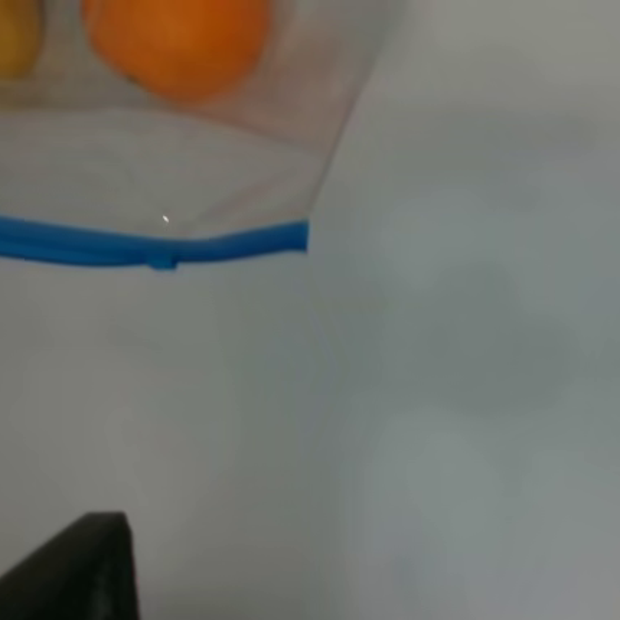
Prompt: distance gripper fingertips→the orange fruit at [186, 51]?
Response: Distance from the claw tips to the orange fruit at [186, 51] is estimated at 283 mm.

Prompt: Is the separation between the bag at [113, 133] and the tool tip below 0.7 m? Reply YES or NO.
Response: YES

